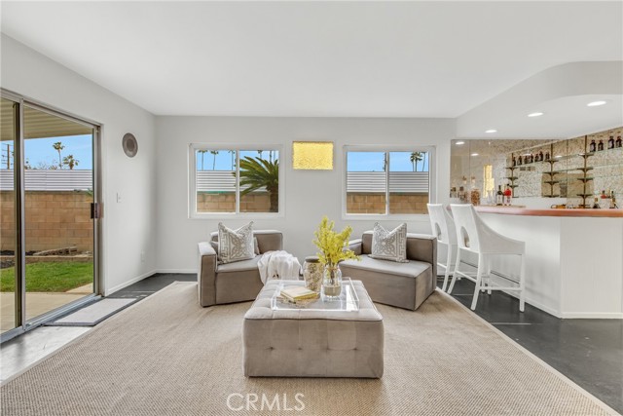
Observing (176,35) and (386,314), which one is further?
(386,314)

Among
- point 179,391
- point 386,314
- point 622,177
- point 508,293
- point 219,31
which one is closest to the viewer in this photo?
point 179,391

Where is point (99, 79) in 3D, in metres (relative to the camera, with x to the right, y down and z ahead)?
(-2.33, -1.41, 3.40)

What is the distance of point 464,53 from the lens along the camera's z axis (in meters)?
2.71

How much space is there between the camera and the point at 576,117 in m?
3.67

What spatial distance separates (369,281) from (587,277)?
211 centimetres

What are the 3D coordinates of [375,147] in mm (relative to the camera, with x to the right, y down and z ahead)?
(1023, -968, 4953)

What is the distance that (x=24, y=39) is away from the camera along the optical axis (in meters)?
2.53

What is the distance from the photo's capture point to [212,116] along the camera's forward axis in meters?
4.81

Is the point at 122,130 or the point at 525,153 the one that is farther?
the point at 525,153

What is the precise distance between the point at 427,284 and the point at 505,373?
4.89 ft

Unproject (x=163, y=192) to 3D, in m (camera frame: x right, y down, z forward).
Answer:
(-2.32, -0.24, 4.82)

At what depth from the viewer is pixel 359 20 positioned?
7.35 ft

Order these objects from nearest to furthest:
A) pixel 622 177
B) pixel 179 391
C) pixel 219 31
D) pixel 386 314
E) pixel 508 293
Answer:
1. pixel 179 391
2. pixel 219 31
3. pixel 386 314
4. pixel 508 293
5. pixel 622 177

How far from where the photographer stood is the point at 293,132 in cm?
482

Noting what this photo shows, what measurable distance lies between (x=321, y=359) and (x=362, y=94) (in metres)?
2.99

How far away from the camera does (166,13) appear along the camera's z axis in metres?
2.15

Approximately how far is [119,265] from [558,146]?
6792 mm

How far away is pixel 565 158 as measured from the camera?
4988 millimetres

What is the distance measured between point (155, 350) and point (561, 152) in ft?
20.3

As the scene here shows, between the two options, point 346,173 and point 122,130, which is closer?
point 122,130

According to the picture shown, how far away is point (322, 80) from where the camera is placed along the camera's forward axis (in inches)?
131

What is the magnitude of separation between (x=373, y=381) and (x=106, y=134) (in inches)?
154
